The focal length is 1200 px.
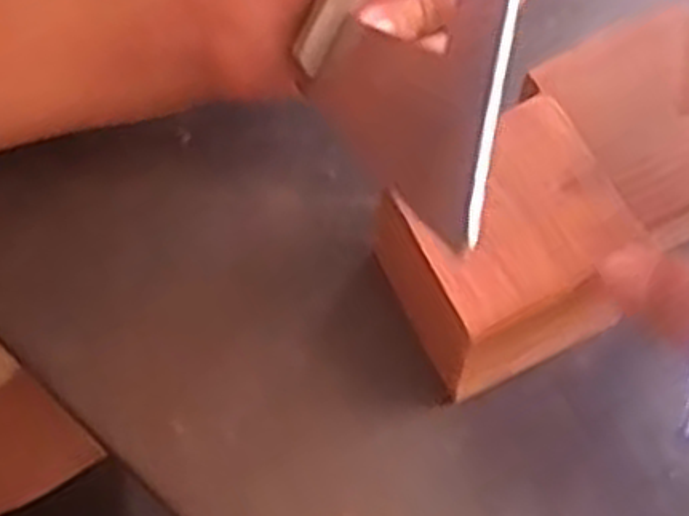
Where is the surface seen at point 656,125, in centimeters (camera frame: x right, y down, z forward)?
(8.4, -3.6, 31.8)

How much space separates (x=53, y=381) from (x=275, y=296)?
0.07m

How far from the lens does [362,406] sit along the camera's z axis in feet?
1.12

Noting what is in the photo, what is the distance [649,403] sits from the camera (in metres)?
0.34

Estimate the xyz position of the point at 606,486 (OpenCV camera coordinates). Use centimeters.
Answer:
(7.2, 6.2, 33.4)

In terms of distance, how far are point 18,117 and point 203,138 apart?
5.8cm

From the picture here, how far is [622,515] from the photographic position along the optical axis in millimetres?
331

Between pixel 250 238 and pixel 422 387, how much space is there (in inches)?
2.71

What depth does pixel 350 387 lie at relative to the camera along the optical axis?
1.129 ft

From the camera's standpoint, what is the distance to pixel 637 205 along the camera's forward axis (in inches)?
12.36

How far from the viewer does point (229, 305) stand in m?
0.35

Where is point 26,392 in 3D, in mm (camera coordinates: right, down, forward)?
(-311, 128, 1203)

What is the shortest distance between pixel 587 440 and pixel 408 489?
0.05 metres

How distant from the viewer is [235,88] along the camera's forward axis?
1.123 ft

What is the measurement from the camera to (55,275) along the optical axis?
0.36 meters

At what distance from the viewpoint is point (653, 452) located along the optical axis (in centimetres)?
33.6
